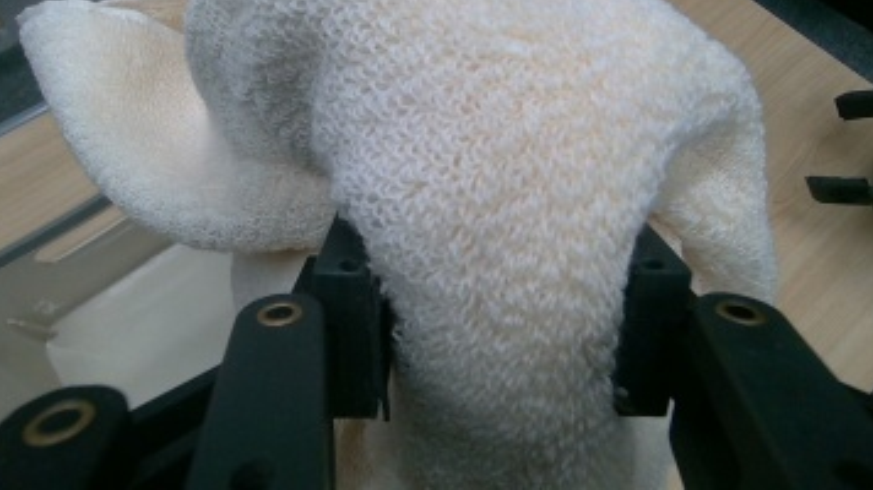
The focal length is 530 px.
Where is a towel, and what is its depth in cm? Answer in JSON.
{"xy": [437, 82], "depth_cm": 7.4}
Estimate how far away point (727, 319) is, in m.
0.069
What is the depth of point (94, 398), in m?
0.058
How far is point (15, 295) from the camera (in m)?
0.342
